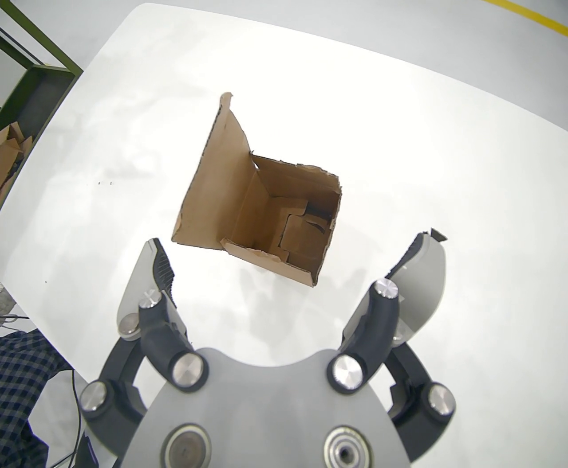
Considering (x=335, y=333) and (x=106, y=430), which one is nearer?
(x=106, y=430)

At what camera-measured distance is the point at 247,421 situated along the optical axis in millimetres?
50

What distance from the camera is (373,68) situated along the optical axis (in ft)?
0.91

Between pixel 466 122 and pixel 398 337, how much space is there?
12.24 inches

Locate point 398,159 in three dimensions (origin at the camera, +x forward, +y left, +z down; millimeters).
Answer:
(253, -153, -83)

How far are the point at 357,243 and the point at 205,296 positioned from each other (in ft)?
0.65

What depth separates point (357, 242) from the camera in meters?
0.25

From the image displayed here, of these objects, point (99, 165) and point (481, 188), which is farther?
point (99, 165)

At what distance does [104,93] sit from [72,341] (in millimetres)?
408

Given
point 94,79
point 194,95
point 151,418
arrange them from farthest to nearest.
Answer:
point 94,79 > point 194,95 > point 151,418

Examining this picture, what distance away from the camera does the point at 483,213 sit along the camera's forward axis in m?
0.23

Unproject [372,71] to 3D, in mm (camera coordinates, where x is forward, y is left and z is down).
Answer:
(277, -135, -216)

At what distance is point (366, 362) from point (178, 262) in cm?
26.9

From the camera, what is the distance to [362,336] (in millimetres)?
67

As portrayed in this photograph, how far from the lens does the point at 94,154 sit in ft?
1.10

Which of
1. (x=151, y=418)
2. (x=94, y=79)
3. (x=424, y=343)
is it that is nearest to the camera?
(x=151, y=418)

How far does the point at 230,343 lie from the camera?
0.824ft

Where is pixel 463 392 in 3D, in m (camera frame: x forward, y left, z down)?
(0.198, -0.200, 0.174)

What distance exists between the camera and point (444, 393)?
0.06 meters

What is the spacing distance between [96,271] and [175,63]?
35.3 cm

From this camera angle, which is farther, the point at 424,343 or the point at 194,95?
the point at 194,95

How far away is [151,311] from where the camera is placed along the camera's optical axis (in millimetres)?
78

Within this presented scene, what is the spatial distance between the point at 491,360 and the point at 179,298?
0.36 meters
